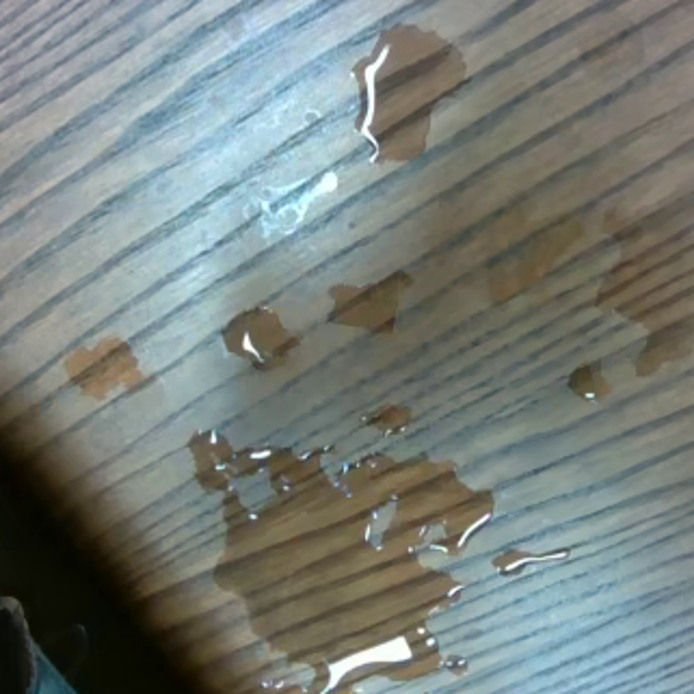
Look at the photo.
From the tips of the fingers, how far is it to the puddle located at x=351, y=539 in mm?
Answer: 107 mm.
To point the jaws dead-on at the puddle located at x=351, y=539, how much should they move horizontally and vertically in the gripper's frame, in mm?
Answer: Left by 4 mm, then down by 54 mm.
